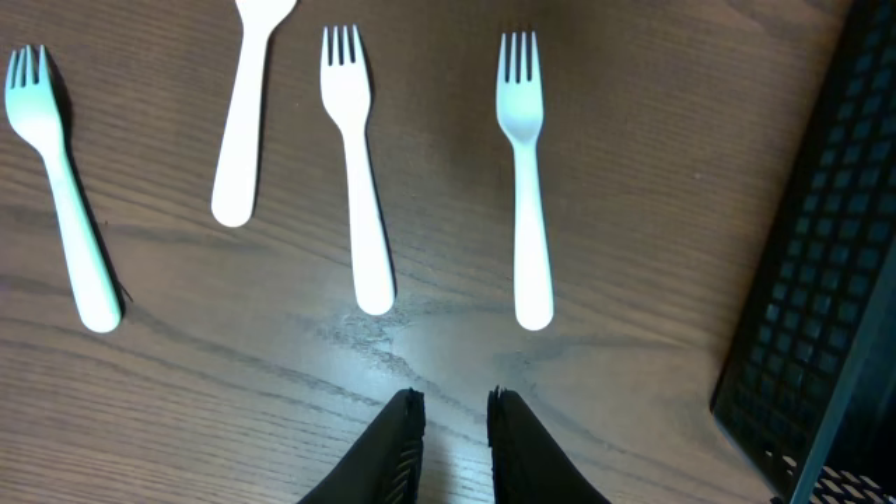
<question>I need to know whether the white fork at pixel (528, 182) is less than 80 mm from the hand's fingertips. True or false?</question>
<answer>false</answer>
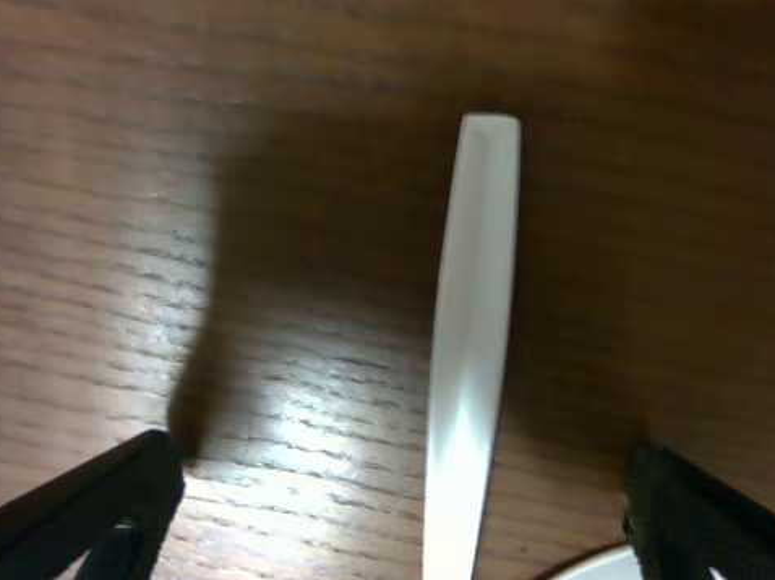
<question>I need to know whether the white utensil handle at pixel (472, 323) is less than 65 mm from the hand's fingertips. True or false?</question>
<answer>true</answer>
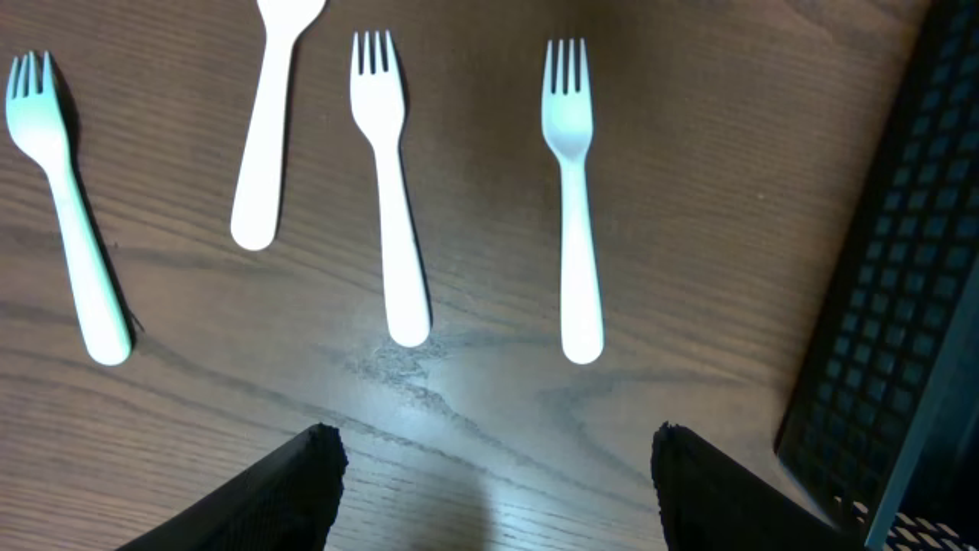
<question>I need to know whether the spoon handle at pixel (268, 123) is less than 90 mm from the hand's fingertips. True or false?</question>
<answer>false</answer>
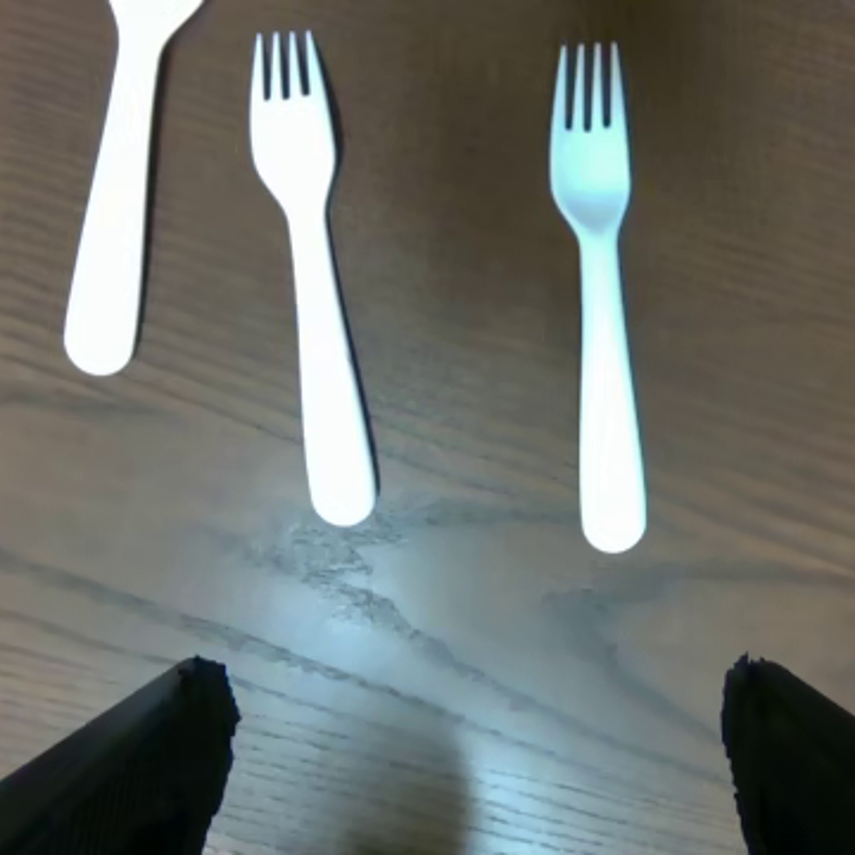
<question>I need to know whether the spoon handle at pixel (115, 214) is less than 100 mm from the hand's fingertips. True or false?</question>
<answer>false</answer>
